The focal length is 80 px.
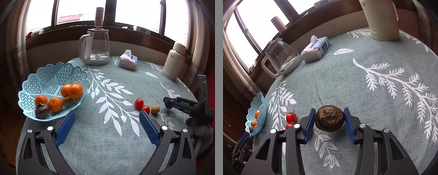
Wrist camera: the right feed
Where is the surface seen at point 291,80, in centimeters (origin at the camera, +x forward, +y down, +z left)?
(30.2, -3.2, 15.4)

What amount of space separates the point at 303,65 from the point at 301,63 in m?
0.050

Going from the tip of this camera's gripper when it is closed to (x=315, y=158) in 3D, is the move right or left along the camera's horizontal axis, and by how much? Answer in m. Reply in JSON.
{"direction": "left", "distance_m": 0.025}

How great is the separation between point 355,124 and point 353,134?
0.61 inches

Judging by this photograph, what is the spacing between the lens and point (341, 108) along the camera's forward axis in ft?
0.473

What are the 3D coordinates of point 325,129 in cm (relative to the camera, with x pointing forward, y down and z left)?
(10.2, 5.4, 0.6)

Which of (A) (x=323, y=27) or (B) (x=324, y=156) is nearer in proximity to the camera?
(B) (x=324, y=156)

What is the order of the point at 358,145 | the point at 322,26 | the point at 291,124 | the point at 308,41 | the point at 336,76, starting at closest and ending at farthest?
1. the point at 358,145
2. the point at 291,124
3. the point at 336,76
4. the point at 322,26
5. the point at 308,41

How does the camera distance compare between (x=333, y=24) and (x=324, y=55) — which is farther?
(x=333, y=24)

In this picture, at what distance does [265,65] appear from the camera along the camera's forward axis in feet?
1.959

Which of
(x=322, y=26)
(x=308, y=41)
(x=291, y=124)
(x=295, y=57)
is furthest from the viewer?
(x=308, y=41)

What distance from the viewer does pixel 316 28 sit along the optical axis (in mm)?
418

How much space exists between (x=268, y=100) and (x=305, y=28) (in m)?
0.480

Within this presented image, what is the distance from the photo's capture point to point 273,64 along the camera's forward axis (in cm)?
33.9

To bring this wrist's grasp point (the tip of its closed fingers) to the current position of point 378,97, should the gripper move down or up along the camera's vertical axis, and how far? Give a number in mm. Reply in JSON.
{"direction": "up", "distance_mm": 22}

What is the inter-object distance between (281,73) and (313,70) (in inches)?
9.71

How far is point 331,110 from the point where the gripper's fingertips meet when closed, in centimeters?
2.4

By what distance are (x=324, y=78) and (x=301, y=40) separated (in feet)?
1.438

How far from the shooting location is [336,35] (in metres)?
0.445

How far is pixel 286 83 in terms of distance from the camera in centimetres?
31.5

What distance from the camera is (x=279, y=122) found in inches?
7.93

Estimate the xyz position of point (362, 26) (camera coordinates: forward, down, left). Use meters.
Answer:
(0.377, -0.390, -0.202)

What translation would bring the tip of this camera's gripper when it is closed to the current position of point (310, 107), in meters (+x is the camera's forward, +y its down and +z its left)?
(0.052, 0.006, 0.046)

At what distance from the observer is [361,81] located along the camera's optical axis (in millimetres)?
155

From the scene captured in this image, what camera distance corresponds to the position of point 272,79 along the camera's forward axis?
0.728m

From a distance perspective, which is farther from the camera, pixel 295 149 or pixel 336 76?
pixel 336 76

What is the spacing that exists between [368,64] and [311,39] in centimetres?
31.9
